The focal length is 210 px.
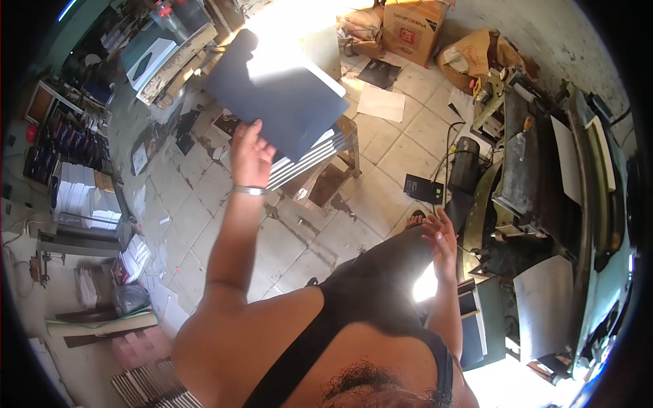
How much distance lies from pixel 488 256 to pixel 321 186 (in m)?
0.815

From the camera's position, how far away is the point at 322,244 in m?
1.077

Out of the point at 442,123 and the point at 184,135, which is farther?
the point at 184,135

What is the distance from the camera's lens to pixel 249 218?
0.350 m

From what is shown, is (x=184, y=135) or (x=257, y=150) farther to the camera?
(x=184, y=135)

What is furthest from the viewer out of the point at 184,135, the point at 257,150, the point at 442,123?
the point at 184,135

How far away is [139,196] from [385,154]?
1814 mm

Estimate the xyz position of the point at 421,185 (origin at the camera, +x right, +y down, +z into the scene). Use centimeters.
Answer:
(55.1, -10.5, 106.3)

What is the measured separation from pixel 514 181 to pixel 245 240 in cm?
59.0

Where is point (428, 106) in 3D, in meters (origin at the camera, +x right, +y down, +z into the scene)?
(0.674, -0.609, 1.087)

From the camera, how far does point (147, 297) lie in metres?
1.020

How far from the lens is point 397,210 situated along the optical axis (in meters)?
1.064

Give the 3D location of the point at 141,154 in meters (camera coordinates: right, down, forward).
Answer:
(-1.465, -0.411, 1.222)

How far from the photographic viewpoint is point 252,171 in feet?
1.102

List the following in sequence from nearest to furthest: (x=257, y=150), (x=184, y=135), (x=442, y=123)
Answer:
(x=257, y=150)
(x=442, y=123)
(x=184, y=135)

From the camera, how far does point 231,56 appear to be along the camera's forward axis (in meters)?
0.275

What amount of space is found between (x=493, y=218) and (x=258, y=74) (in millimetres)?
995

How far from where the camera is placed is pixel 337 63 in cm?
103.6

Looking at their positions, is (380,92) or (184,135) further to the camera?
(184,135)

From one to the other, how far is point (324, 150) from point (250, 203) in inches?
10.15

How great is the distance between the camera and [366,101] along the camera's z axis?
3.745 feet

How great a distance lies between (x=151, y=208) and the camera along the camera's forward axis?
1192 millimetres

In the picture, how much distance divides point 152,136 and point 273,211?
1.268m
